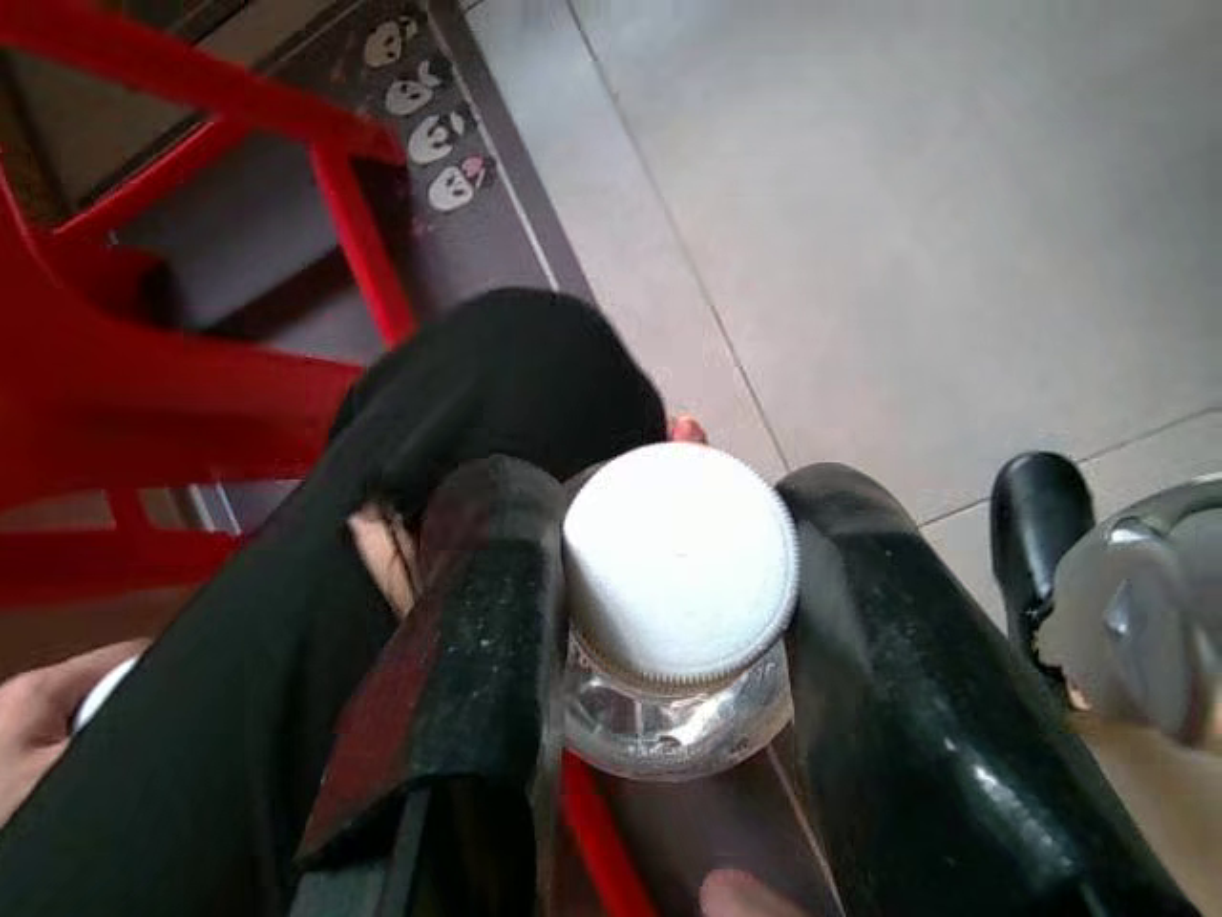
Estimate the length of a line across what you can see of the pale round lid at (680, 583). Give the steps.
Real size ≈ 2.6 cm
Edge pixels: (680, 444), (680, 684)
Size in pixels = 684 − 444 = 240 px
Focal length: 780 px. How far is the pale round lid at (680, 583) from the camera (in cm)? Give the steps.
Distance from the camera = focal length × real size / size in pixels = 780 × 2.6 / 240 = 8.4 cm
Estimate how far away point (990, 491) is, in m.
0.631
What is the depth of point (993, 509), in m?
0.620
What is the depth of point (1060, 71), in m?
0.613
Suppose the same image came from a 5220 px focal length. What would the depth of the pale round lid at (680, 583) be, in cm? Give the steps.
Distance from the camera = focal length × real size / size in pixels = 5220 × 2.6 / 240 = 56.5 cm
